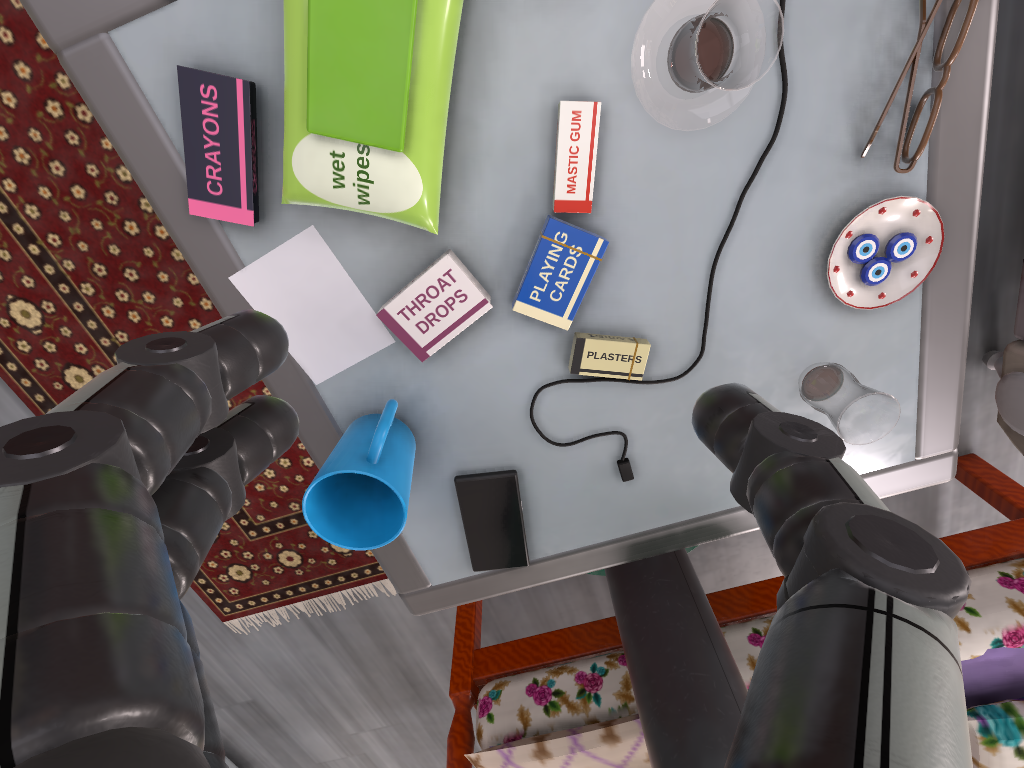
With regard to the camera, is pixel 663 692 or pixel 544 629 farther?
pixel 544 629

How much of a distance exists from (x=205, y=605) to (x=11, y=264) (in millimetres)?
974

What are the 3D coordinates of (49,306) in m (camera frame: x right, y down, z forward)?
(-0.933, -0.156, 1.002)

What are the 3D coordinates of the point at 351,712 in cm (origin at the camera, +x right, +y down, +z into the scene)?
(-53.4, 109.3, 165.4)

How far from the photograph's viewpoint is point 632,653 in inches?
32.08

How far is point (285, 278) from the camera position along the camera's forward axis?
1.541 feet

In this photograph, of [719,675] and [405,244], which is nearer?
[405,244]

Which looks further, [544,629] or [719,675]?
[544,629]

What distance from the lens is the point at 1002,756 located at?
0.858 m

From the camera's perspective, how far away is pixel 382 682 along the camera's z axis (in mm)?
1584

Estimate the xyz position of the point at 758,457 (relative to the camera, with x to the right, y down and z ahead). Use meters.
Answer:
(0.053, 0.016, 0.106)

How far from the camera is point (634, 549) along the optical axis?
0.637 m

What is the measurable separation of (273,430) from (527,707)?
1.123 metres

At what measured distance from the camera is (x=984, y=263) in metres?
1.007

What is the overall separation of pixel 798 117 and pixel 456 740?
119.2cm

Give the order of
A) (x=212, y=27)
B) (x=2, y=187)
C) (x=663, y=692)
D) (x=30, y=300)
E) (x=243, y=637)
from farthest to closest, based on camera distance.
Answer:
(x=243, y=637) > (x=30, y=300) > (x=2, y=187) > (x=663, y=692) > (x=212, y=27)

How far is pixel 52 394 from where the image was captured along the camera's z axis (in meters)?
1.092

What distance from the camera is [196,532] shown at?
0.297 ft

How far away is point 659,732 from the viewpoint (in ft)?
2.280

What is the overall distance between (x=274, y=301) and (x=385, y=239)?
12.7 centimetres

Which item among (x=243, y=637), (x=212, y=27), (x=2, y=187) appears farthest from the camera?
(x=243, y=637)

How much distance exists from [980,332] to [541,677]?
1.208m

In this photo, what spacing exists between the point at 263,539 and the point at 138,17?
3.936ft
